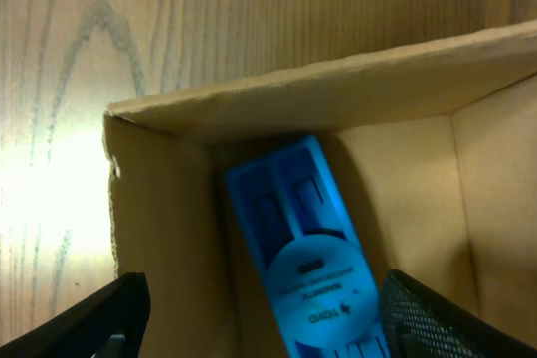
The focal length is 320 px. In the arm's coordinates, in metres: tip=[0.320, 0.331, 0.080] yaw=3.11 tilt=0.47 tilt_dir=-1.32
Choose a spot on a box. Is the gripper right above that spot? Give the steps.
Box: at (449, 133)
Where the gripper would land: (280, 250)
Error right in the image ≈ 0.089 m
Error up in the image ≈ 0.061 m
Image right, in the arm's axes = (cos(yaw), sin(yaw)) = (cos(3.11), sin(3.11)) = (-1.000, 0.032)
Image up, in the arm's axes = (-sin(yaw), cos(yaw)) = (-0.032, -1.000)
Move = error right × image right + error up × image up = 0.089 × (-1.000, 0.032) + 0.061 × (-0.032, -1.000) = (-0.091, -0.058) m
Target = tip + move = (0.320, 0.331) + (-0.091, -0.058) = (0.229, 0.273) m
Distance to move = √((-0.091)² + (-0.058)²) = 0.108 m
Lined up (within 0.02 m)? 0.108 ≥ 0.02, so no
